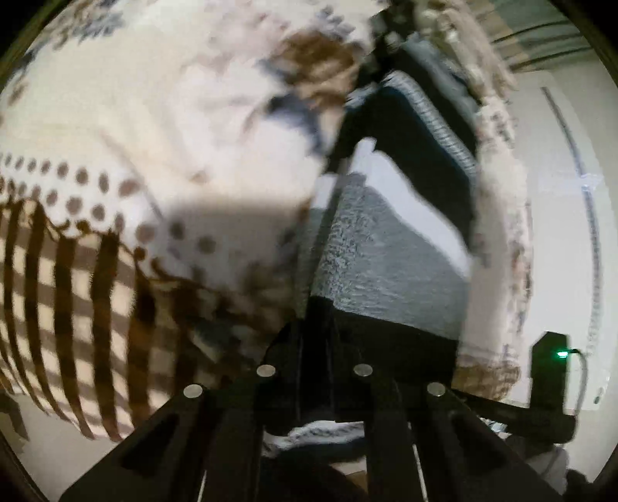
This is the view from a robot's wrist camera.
Is distance camera to point (180,300) smaller than 200 mm?
=> yes
If you measured straight from point (497,265) to point (492,207) with a ruler, what would you get in mm? Tell me briefly.
=> Roughly 116 mm.
Determine the additional camera distance of point (492,207) over point (439,173). (Unit: mm) Answer in a sentence.
=> Point (492,207) sits 143 mm further back.
